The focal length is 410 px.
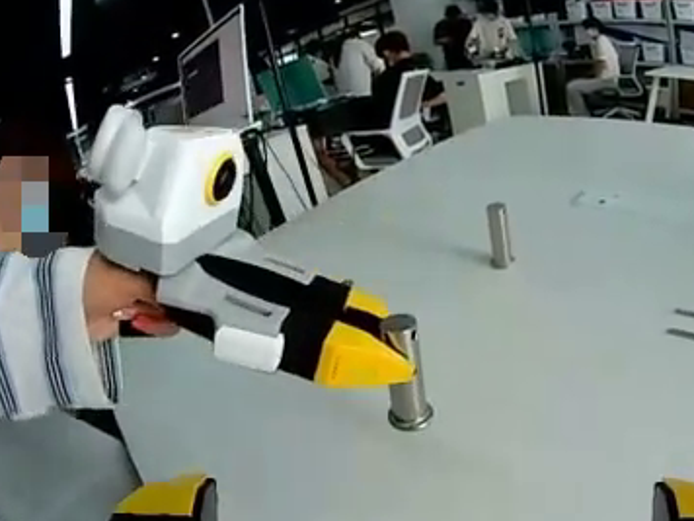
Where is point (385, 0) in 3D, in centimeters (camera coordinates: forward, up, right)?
(550.0, 403.2, 41.4)

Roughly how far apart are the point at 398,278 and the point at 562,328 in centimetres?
19.1

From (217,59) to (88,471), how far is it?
0.776 metres

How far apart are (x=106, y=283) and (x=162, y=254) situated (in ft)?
0.163

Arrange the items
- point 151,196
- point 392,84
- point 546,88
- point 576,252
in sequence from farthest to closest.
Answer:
point 546,88
point 392,84
point 576,252
point 151,196

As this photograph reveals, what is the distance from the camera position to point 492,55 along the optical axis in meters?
4.043

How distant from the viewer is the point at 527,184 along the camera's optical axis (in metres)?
0.585

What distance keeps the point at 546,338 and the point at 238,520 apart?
0.263m

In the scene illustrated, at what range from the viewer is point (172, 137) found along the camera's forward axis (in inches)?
6.89

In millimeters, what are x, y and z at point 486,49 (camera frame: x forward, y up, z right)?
(4057, 2421, 1457)

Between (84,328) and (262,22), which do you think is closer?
(84,328)

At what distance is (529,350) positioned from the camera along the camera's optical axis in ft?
0.936

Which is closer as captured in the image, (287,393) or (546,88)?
(287,393)

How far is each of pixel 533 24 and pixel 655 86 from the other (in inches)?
70.78

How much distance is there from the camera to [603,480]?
172 mm

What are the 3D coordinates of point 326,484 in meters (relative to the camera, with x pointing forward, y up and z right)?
(0.237, -0.142, -0.017)

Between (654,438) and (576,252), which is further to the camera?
(576,252)

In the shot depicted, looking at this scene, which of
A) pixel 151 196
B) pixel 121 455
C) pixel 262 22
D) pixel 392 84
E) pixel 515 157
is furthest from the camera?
pixel 392 84

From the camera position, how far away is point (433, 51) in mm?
5417

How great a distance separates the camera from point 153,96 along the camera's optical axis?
4682 mm

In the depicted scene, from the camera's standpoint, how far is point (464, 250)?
454 mm

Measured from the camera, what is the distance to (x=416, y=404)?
22.3 cm

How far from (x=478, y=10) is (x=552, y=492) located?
611.1cm
